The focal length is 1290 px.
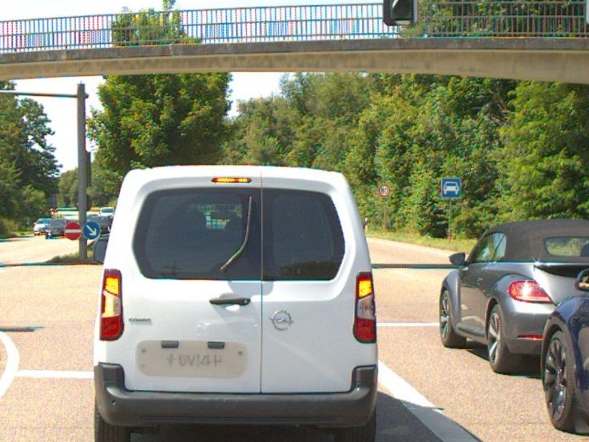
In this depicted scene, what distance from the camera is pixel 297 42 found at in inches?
1476

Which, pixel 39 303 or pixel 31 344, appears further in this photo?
pixel 39 303

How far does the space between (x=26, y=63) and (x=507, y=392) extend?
30.4 m

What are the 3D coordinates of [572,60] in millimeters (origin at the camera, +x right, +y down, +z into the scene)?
(7808, -4313, 36708)

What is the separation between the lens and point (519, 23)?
133 feet

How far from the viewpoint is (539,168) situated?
160 feet

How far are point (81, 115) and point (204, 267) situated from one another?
117 ft

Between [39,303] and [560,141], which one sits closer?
[39,303]

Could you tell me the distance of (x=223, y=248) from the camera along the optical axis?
7.74 m

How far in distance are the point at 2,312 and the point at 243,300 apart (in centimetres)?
1361

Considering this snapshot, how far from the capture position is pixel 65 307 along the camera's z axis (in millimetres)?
21799

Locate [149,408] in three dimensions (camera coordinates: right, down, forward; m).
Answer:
(-0.85, 1.05, 7.53)

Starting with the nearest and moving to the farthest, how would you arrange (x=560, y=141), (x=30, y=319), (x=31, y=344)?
(x=31, y=344) < (x=30, y=319) < (x=560, y=141)

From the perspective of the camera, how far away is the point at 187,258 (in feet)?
30.5

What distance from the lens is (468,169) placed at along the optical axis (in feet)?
192

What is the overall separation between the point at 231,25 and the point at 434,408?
31.6 metres

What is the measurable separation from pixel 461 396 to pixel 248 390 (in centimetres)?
391

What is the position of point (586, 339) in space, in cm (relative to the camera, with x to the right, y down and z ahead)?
(204, 79, 918)

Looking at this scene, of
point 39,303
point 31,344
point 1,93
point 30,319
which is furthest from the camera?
point 1,93

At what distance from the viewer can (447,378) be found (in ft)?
40.8

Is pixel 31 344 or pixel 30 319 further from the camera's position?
pixel 30 319

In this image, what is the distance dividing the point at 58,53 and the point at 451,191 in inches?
922

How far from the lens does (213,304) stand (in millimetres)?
7505
